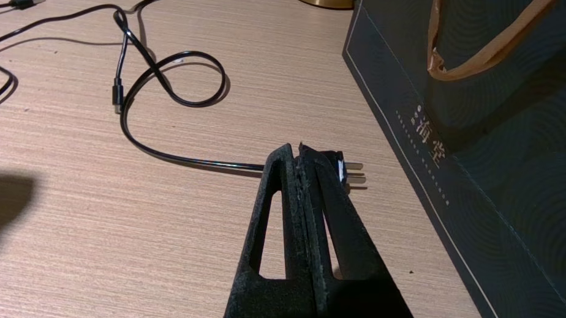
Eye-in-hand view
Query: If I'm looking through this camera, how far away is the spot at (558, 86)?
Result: around 18 cm
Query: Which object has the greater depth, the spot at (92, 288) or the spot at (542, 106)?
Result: the spot at (92, 288)
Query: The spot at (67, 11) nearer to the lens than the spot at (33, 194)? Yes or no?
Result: no
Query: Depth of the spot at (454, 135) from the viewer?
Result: around 25 cm
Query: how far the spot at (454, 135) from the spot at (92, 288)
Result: around 24 cm
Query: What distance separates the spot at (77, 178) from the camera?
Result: around 27 cm
